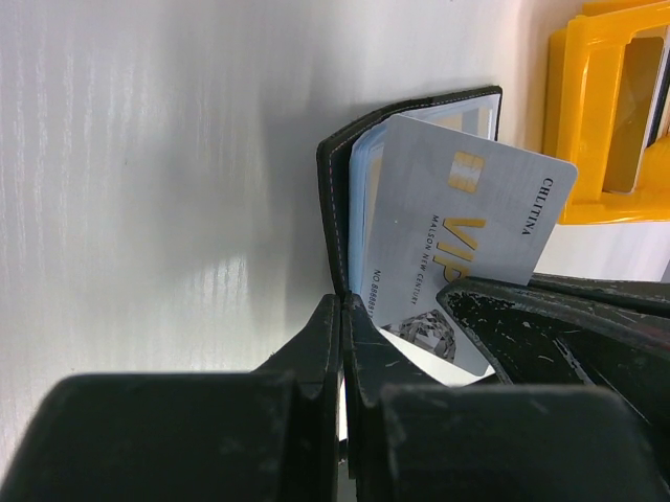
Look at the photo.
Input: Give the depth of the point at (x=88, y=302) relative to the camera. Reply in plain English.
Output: Roughly 131 millimetres from the viewpoint.
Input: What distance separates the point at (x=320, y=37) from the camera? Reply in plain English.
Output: Maybe 150 millimetres.
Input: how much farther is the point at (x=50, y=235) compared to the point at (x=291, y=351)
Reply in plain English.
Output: Approximately 28 millimetres.
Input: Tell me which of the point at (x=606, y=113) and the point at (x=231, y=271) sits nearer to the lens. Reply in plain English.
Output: Going with the point at (x=231, y=271).
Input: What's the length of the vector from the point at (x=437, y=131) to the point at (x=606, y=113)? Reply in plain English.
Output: Best guess: 165 millimetres.
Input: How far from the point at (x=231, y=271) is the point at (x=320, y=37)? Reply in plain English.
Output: It comes to 94 millimetres.
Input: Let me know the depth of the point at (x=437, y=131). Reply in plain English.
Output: The camera is 118 millimetres from the point at (x=437, y=131).
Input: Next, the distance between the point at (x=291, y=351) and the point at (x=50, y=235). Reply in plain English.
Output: 84 millimetres or so.
